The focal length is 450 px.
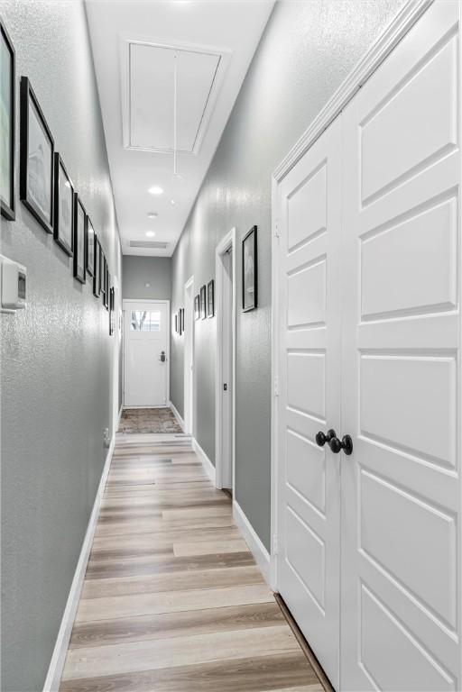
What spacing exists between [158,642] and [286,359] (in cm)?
130

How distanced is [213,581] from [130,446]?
3.20 m

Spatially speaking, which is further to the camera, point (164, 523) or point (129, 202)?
point (129, 202)

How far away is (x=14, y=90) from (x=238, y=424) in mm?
2350

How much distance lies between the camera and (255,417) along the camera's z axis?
8.42ft

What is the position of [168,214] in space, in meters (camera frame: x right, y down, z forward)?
(-0.82, -1.72, 5.85)

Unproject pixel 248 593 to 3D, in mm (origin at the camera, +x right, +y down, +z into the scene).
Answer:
(86, 1209, 2176)

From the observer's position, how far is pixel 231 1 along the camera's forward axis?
2207 millimetres

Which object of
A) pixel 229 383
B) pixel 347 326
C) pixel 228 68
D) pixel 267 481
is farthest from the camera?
pixel 229 383

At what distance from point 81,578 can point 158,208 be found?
4459mm

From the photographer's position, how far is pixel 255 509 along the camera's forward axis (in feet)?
8.41

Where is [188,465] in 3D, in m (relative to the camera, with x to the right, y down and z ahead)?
(-0.43, 1.21, 4.50)

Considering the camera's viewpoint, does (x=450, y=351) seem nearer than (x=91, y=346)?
Yes

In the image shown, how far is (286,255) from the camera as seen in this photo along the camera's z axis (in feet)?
6.72

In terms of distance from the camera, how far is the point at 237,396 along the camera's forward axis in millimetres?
3033

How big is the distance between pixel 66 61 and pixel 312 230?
117cm

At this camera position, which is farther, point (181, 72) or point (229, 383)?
point (229, 383)

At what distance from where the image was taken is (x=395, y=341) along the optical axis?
1.18 meters

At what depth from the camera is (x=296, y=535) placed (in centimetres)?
190

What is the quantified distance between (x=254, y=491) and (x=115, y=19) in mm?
2687

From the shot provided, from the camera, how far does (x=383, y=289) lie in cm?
125

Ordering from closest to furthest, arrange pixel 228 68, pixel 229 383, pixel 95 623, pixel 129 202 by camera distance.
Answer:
1. pixel 95 623
2. pixel 228 68
3. pixel 229 383
4. pixel 129 202

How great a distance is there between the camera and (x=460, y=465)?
3.09 feet
